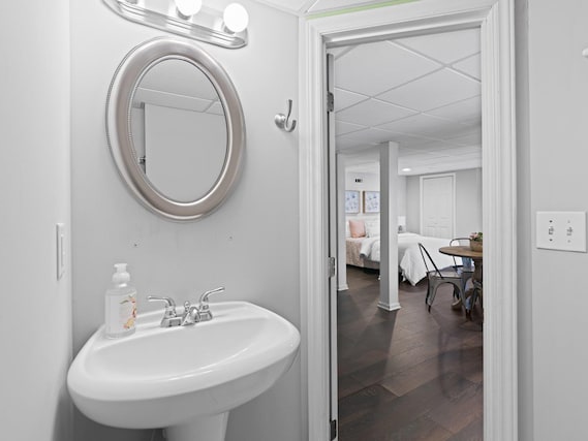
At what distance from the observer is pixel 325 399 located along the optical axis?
54.8 inches

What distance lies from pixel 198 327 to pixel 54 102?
782mm

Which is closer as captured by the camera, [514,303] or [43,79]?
[43,79]

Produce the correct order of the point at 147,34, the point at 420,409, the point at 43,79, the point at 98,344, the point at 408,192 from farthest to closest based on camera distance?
1. the point at 408,192
2. the point at 420,409
3. the point at 147,34
4. the point at 98,344
5. the point at 43,79

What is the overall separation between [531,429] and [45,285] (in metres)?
1.51

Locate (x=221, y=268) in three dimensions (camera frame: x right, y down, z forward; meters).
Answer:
(-0.29, 0.19, 1.26)

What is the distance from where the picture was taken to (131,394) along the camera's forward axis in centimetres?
70

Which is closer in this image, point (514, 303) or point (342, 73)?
point (514, 303)

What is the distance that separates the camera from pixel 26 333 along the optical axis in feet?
1.62

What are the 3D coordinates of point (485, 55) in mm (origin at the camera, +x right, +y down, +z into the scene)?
(699, -605, 1156)

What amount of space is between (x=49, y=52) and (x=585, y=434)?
5.81 ft

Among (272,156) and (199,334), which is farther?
(272,156)

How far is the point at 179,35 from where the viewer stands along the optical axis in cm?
118

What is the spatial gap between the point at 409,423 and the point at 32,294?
81.0 inches

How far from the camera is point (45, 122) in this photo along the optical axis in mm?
668

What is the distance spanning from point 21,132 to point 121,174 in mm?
620

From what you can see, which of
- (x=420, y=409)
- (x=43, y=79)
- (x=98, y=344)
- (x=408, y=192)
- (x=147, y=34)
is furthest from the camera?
(x=408, y=192)

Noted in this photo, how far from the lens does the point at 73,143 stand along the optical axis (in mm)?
1018

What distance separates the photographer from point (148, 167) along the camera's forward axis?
1132 millimetres

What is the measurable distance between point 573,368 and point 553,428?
0.22m

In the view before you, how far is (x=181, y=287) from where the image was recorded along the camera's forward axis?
1181 millimetres

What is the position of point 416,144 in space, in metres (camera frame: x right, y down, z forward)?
(1.88, -1.17, 4.83)

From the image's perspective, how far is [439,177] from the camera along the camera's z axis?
8.57 metres
